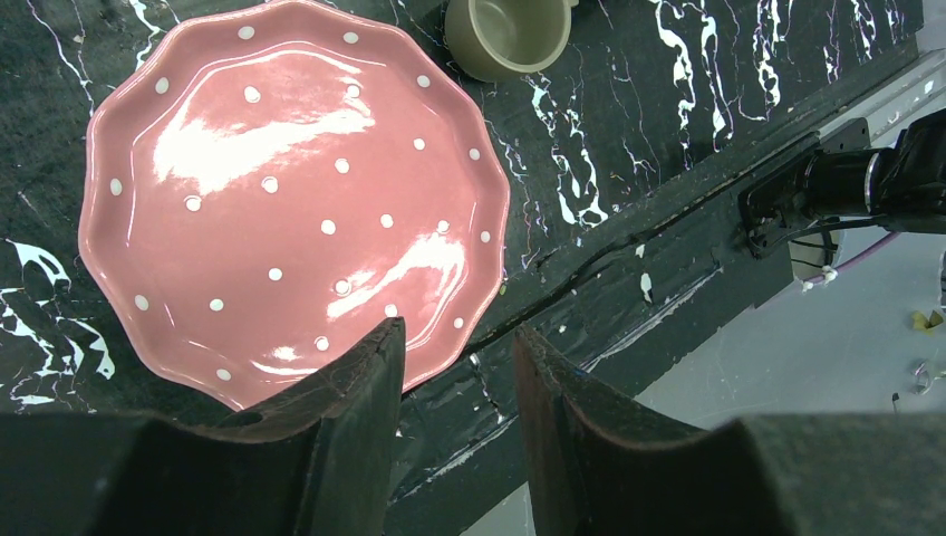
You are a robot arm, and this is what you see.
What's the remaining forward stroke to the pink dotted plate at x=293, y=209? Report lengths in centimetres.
9.1 centimetres

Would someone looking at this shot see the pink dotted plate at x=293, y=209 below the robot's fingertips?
no

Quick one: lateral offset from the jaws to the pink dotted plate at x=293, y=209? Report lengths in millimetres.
left 80 millimetres

